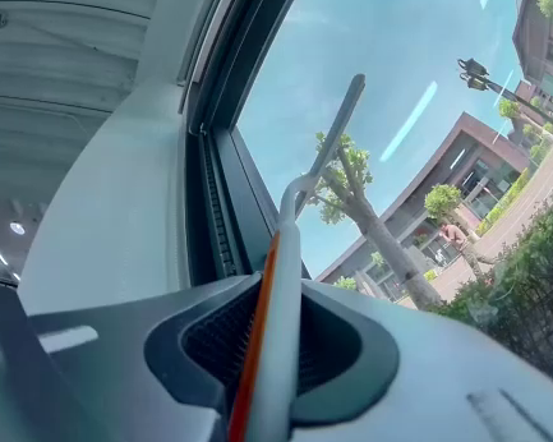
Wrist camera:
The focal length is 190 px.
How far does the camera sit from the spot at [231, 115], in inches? 18.9 in
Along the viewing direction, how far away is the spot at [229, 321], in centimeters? 6.8 cm
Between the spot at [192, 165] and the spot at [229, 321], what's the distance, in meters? 0.417 m
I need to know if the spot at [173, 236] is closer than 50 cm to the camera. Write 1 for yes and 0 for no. 1
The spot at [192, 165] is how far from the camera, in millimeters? 409 mm
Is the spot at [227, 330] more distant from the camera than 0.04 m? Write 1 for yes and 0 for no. 1
